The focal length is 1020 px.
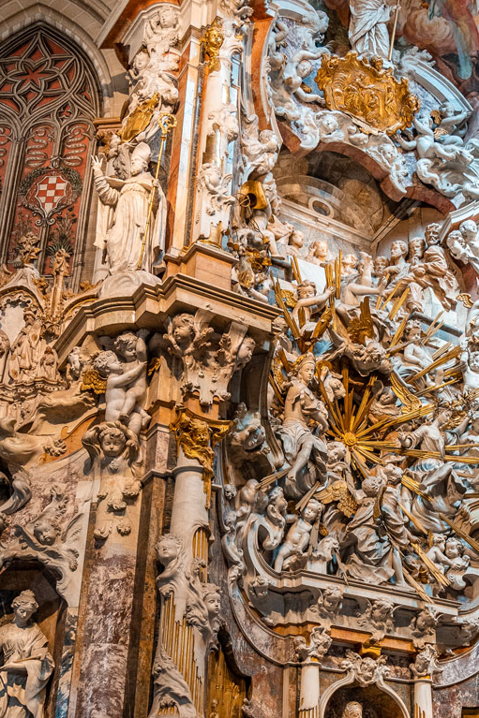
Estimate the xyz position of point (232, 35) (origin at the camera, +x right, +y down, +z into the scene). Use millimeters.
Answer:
(-52, -3101, 10320)

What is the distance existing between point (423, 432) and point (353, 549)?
1.80 metres

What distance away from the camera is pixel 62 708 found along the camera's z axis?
7.65m

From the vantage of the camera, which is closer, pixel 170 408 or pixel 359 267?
pixel 170 408

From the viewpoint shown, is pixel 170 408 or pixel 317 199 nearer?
pixel 170 408

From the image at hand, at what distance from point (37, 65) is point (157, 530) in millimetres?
6708

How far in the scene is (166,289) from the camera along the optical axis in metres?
8.51

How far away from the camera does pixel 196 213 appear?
933 centimetres

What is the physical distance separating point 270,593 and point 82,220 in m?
4.45

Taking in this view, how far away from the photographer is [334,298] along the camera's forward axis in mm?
11143

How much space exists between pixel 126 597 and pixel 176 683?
899 millimetres

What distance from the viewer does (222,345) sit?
860 cm

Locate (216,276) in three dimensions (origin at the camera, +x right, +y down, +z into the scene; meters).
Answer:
(-0.19, -0.68, 8.81)

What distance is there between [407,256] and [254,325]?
442 centimetres

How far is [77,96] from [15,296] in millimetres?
2894

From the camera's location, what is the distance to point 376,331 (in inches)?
445

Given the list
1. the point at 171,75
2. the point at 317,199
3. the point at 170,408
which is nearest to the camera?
the point at 170,408

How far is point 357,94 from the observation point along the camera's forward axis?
42.0 feet

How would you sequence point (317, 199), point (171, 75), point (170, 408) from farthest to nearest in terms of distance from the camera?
1. point (317, 199)
2. point (171, 75)
3. point (170, 408)

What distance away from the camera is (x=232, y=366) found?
28.3 ft

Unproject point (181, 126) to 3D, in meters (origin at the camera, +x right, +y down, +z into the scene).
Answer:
(-0.53, -2.14, 9.90)

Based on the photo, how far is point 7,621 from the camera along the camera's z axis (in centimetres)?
823

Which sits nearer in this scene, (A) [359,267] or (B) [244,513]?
(B) [244,513]
